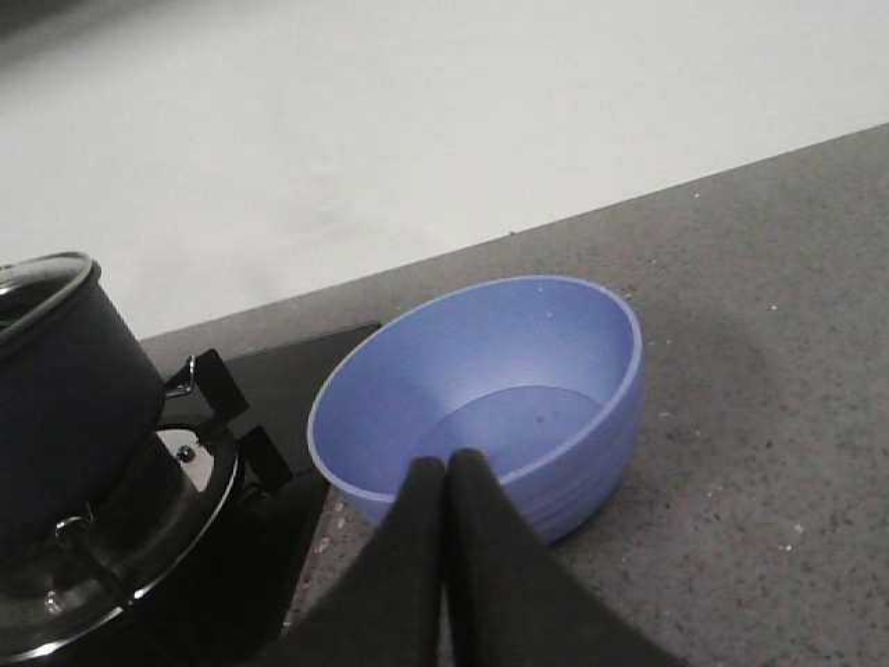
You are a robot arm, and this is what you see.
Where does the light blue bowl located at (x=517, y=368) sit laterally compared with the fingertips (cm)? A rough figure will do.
Approximately 4 cm to the right.
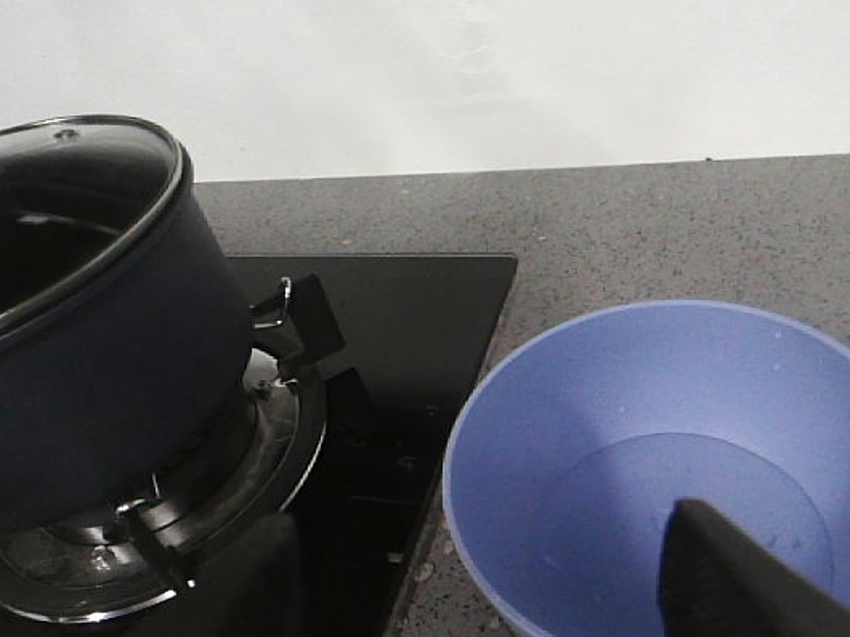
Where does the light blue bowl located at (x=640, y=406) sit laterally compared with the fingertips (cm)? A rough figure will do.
Approximately 7 cm to the right.
